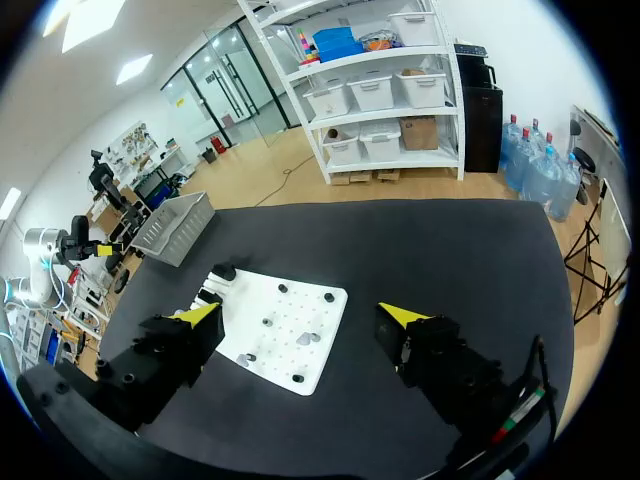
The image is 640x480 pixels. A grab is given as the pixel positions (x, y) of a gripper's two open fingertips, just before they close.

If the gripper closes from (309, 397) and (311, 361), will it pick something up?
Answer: No

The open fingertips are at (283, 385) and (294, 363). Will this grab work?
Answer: No

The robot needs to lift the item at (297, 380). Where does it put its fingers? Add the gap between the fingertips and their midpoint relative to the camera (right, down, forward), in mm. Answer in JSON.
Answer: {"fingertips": [[297, 390], [301, 367]], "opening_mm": 32, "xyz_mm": [-10, 184, 221]}

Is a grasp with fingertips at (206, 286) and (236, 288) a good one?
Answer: No

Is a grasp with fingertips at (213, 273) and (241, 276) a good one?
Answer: Yes

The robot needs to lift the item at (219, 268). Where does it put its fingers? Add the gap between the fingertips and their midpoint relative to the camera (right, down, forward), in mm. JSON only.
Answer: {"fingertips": [[221, 287], [232, 262]], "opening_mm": 58, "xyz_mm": [-156, 81, 389]}

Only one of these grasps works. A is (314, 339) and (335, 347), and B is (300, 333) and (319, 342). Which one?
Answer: B

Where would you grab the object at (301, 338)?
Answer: [[304, 329], [312, 348]]

